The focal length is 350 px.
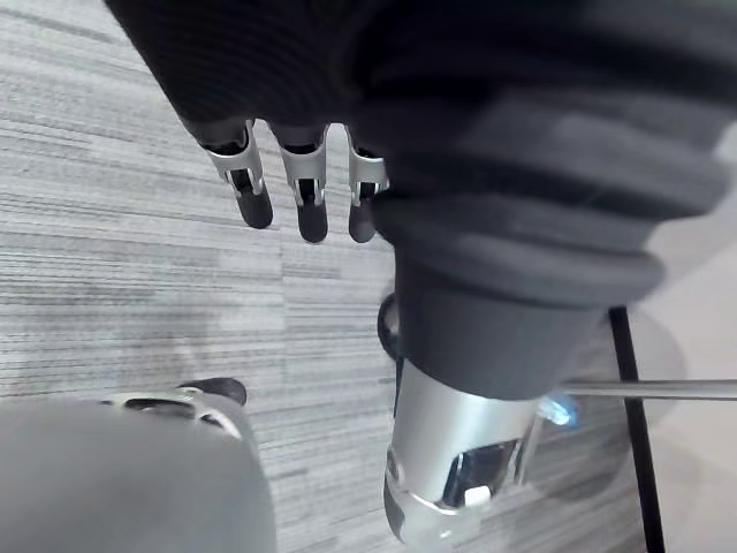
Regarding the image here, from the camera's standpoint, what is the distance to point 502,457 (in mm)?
99

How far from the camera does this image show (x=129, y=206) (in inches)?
19.67

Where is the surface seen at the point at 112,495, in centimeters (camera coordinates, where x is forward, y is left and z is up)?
(16.9, 12.8, -10.1)

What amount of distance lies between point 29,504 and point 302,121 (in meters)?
0.197

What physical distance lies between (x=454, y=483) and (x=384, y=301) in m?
0.599

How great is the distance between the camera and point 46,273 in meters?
0.443

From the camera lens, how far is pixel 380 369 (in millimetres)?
669

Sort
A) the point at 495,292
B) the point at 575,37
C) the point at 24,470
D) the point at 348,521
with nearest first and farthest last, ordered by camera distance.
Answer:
1. the point at 575,37
2. the point at 495,292
3. the point at 24,470
4. the point at 348,521

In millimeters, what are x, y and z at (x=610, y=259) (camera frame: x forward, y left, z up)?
(62, -41, 5)

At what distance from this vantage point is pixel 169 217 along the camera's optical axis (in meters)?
0.523

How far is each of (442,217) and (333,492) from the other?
2.105ft

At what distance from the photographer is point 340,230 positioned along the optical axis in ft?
2.201

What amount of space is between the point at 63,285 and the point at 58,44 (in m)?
0.343

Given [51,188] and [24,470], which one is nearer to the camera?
[24,470]

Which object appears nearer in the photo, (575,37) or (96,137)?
(575,37)

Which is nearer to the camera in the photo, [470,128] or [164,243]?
[470,128]

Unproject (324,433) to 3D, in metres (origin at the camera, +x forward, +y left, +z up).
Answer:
(0.595, 0.092, -0.249)

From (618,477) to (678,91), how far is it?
1.291 metres

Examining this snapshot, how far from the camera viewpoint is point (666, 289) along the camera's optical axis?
3.439 ft

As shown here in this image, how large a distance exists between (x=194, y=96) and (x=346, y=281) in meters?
0.587

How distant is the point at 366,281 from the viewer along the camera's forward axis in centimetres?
68.3

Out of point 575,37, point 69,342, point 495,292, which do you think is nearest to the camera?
point 575,37

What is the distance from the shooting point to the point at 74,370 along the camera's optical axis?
0.443 metres
